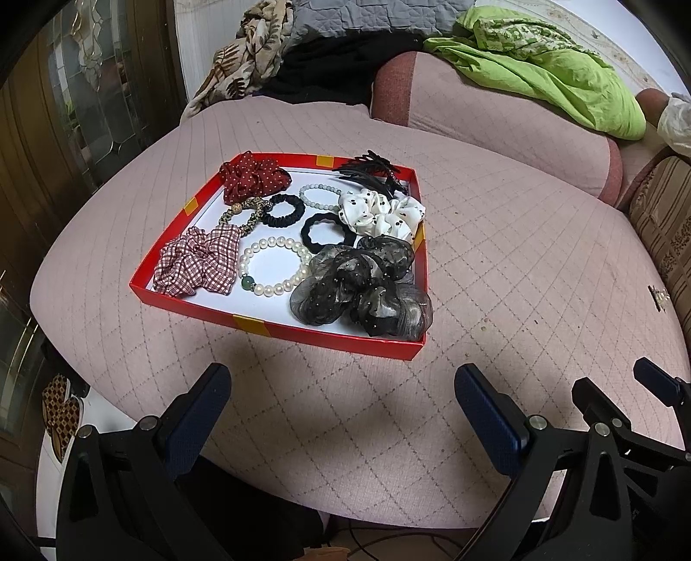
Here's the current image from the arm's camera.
Question: Could you work out the distance between the surface at (175,189) and the surface at (156,409)? [cm]
Answer: 33.9 cm

Question: Could you work out the distance between the surface at (356,481) and the surface at (300,288)? [cm]
Answer: 14.8 cm

Question: Could you work out the distance between the surface at (513,255) and the surface at (329,112)? [cm]
Answer: 52.5 cm

Question: What depth would a depth sensor at the camera report for the surface at (329,112)? [cm]
Answer: 54.1 cm

Question: How far does the surface at (474,481) lie from the point of view of this shot? [cm]
Answer: 14.5 cm

Question: For this photo, is the surface at (356,481) or the surface at (513,255) closer to the camera?
Answer: the surface at (356,481)

